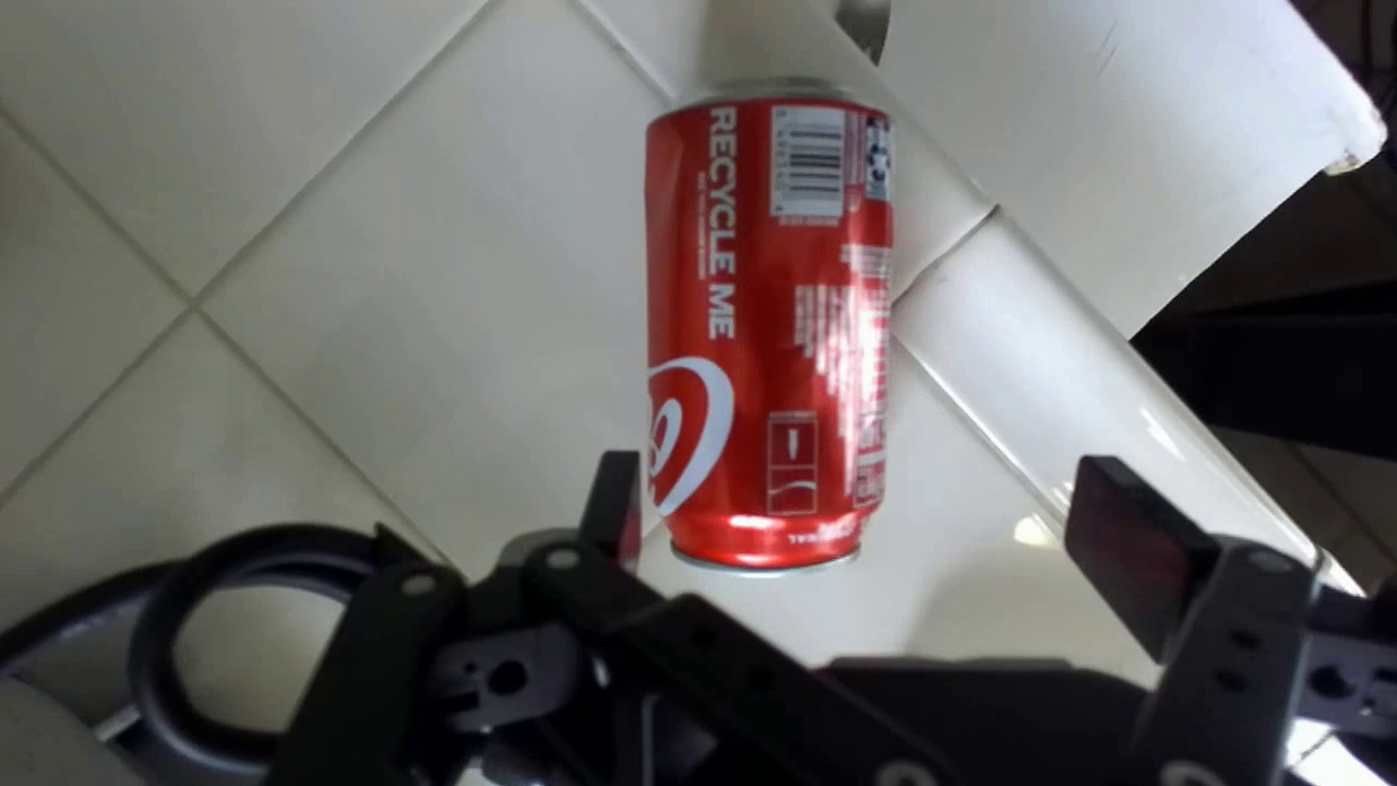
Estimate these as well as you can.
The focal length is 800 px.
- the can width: 2.4 in
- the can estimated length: 4.5 in
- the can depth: 7.5 in
